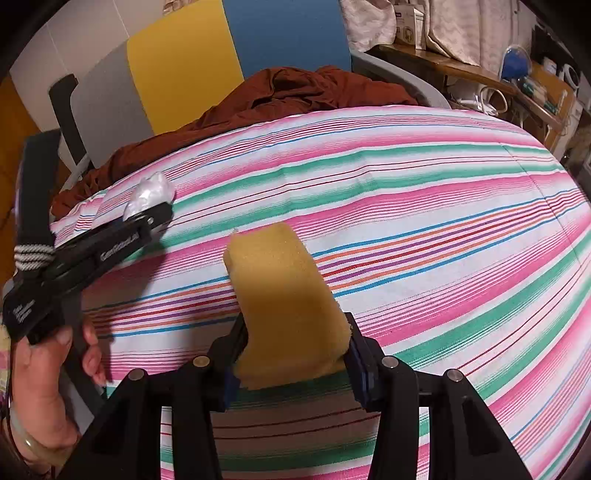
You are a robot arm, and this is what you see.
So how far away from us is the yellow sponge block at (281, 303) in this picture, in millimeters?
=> It's about 97 millimeters away.
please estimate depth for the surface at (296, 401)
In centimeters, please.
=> Roughly 11.0 centimeters.
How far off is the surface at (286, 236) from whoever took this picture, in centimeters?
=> The surface at (286, 236) sits about 11.4 centimeters away.
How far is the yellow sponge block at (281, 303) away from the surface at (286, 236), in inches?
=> Around 1.4 inches.
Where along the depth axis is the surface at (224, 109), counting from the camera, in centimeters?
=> Its depth is about 34.3 centimeters.
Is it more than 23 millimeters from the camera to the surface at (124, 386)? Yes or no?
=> yes
